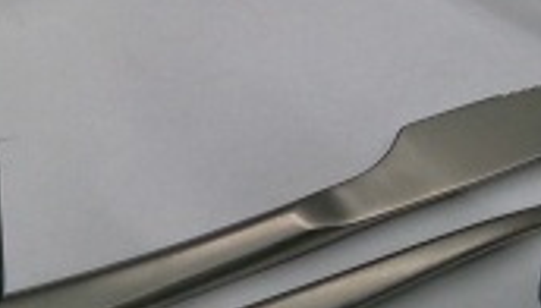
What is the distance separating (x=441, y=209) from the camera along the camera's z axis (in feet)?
0.508

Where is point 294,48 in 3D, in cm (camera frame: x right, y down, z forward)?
(0.6, -2.9, 18.8)

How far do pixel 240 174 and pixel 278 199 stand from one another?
1.1 centimetres

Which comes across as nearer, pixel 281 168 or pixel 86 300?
pixel 86 300

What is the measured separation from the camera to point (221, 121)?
0.563 feet

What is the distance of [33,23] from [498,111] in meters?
0.131

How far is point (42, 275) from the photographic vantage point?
0.474 ft

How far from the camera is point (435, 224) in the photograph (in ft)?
0.499

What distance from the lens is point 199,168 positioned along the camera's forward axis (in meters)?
0.163

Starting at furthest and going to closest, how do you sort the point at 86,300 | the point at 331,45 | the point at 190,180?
the point at 331,45, the point at 190,180, the point at 86,300

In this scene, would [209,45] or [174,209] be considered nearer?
[174,209]

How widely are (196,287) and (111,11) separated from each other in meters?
0.096

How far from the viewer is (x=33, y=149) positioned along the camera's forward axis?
0.167 metres

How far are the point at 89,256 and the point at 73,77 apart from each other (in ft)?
0.190

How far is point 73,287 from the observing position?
0.140m

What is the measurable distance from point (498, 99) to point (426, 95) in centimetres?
1.7

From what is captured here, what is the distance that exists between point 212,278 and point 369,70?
7.2 cm

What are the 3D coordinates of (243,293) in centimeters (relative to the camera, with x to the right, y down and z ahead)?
(-0.6, 2.9, 14.2)

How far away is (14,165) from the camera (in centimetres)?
16.3

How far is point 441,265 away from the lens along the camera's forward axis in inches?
5.61

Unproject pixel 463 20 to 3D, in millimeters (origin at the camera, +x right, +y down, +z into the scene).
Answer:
(53, -37, 194)

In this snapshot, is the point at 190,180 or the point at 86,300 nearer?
the point at 86,300

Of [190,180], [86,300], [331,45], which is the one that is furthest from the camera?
[331,45]
